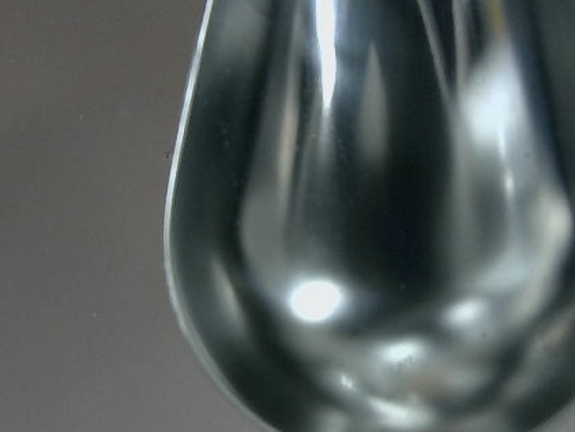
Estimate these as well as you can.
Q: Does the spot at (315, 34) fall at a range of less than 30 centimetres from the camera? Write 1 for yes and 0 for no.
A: 1
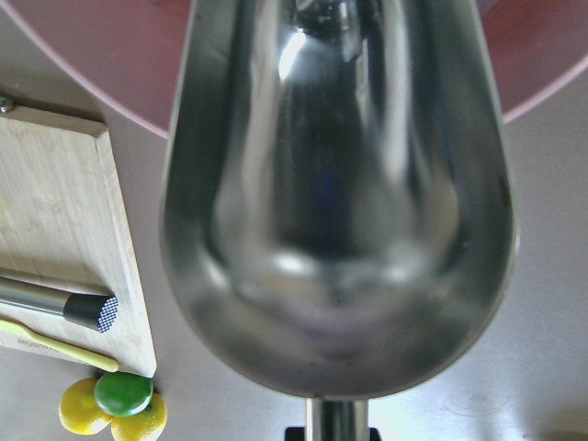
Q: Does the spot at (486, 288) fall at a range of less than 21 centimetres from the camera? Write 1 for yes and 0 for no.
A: 1
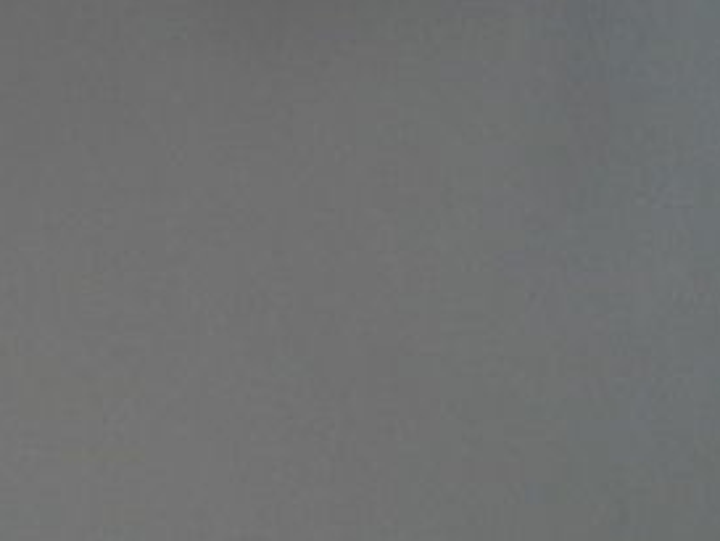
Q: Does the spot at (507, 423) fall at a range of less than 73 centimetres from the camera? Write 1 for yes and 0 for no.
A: 1
